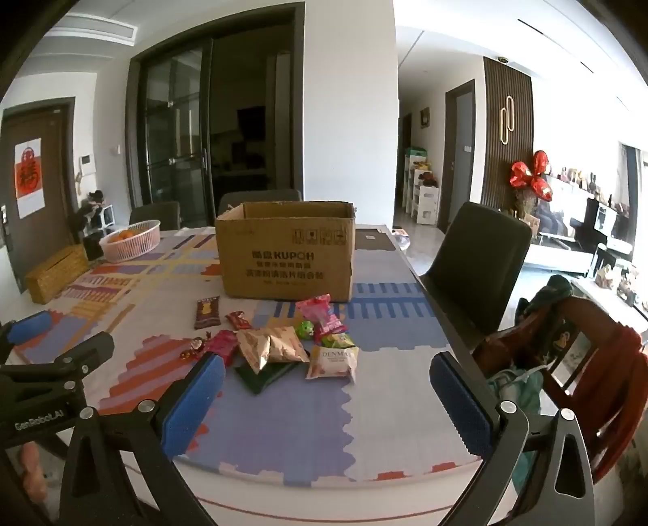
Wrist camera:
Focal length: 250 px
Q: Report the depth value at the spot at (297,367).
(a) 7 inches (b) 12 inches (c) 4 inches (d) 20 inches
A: (b)
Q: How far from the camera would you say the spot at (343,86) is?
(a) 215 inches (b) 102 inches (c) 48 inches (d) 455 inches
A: (c)
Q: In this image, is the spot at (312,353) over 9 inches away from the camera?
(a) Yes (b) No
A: (a)
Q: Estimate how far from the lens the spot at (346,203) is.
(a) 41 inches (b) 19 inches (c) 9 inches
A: (b)
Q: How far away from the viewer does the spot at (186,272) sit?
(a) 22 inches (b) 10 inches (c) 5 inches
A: (a)
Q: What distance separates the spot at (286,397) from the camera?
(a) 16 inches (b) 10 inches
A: (b)
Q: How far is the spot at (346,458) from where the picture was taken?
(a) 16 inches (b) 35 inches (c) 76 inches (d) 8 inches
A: (d)
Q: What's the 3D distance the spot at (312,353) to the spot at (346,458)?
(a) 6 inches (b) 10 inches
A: (a)
